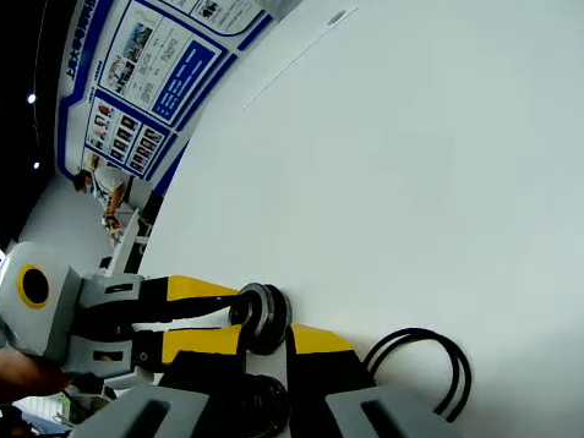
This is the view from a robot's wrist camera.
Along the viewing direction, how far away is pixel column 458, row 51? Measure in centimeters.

12.2 cm.

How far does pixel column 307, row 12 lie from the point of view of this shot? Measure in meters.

0.509 m.

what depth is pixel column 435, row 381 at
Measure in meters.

0.072 m.

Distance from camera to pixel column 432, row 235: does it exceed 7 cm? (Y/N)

Y.

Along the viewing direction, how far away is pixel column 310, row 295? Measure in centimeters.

14.3 cm.

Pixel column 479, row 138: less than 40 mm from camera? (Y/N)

N.

